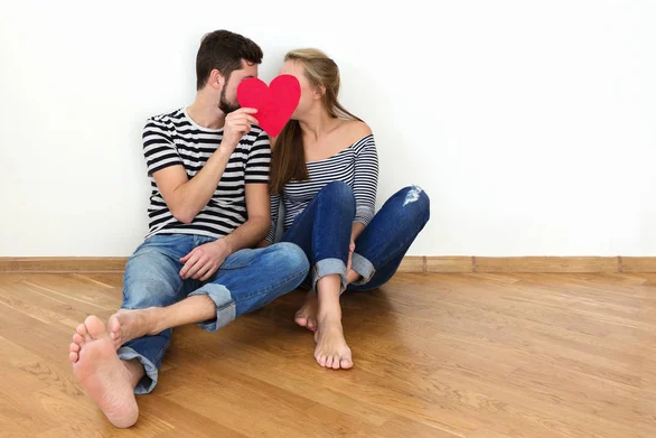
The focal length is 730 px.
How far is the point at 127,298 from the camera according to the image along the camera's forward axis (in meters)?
1.58

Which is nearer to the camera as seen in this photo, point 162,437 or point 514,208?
point 162,437

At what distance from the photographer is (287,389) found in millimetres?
1480

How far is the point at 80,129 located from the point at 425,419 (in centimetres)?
155

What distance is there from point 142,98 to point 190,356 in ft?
3.23

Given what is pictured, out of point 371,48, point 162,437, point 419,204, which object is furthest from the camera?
point 371,48

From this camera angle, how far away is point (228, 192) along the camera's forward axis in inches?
77.4

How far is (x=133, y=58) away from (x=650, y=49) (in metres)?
1.62

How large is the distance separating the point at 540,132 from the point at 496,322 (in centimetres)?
73

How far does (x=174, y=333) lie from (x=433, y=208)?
0.97m

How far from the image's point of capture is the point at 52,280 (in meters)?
2.33

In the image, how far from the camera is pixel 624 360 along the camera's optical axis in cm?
163

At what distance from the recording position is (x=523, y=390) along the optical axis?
146 centimetres

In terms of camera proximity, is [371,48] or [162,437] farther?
[371,48]

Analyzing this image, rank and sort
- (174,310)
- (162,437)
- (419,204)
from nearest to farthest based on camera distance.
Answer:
(162,437) → (174,310) → (419,204)

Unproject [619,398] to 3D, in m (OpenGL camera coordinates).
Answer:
(0.57, -0.35, -1.42)

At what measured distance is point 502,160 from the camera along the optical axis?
92.7 inches

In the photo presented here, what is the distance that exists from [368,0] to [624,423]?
1.47 m

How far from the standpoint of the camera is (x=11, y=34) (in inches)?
89.7

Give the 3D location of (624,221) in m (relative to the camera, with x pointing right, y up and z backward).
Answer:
(0.96, -0.01, -2.36)

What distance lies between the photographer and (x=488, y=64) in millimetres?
2301

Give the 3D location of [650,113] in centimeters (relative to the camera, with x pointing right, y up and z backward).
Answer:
(102, 33, -230)
